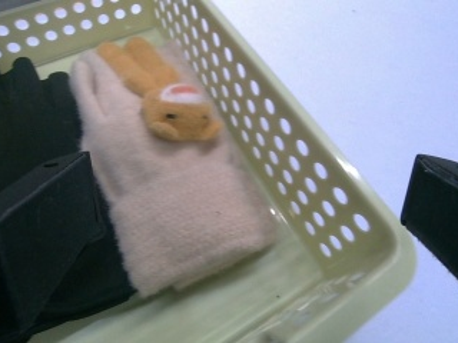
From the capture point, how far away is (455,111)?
263 millimetres

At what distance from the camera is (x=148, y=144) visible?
0.563ft

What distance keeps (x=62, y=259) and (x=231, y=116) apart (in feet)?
0.53

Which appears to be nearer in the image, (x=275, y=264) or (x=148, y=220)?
(x=148, y=220)

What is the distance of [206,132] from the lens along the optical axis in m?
0.18

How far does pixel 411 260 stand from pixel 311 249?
0.246 ft

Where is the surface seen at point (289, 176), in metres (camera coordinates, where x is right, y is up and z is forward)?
(0.035, -0.003, 0.178)

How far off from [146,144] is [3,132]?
93 mm

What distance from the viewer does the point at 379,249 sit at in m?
0.13

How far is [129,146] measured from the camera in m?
0.17

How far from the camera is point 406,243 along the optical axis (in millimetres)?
121

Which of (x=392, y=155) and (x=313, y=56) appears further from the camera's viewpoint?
(x=313, y=56)

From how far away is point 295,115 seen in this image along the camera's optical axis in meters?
0.15

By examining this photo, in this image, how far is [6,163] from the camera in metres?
0.18

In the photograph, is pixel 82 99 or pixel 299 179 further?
pixel 82 99

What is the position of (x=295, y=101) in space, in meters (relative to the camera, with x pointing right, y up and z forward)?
(0.033, 0.034, 0.152)

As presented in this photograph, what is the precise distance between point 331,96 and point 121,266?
210 mm
